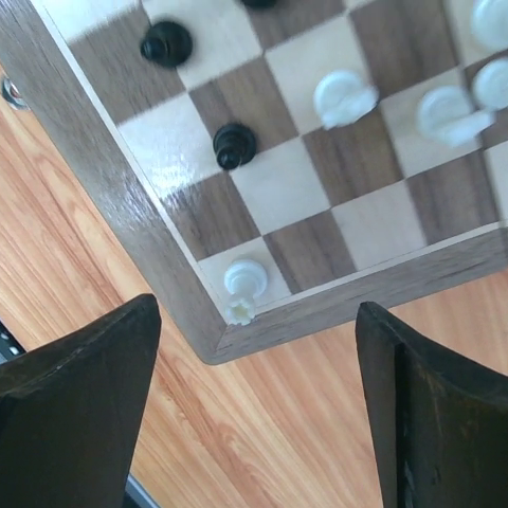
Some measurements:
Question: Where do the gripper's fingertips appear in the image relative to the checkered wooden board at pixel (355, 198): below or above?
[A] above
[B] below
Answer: B

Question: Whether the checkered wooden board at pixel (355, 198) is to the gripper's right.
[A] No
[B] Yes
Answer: B

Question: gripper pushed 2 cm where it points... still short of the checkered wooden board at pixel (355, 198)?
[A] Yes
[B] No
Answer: A

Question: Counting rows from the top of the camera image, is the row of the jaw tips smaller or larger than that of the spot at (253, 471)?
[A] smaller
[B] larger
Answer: A

